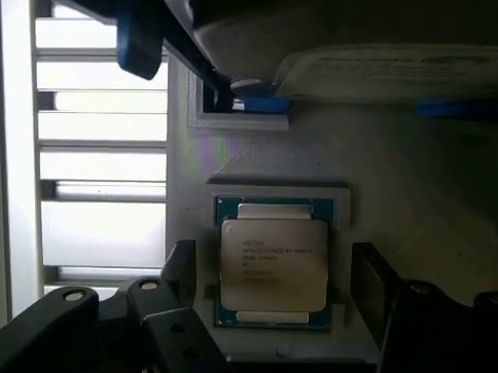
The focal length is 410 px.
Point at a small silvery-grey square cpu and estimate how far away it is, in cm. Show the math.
Position in the image: (274, 258)
Endpoints: (221, 265), (327, 265)
Size in the image = 327 − 221 = 106 px
Actual size ≈ 4.1 cm
Depth = focal length × actual size ÷ size in the image = 410 × 4.1 ÷ 106 = 15.9 cm
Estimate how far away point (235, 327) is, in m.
0.166
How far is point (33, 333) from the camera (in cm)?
7.9
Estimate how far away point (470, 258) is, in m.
0.169
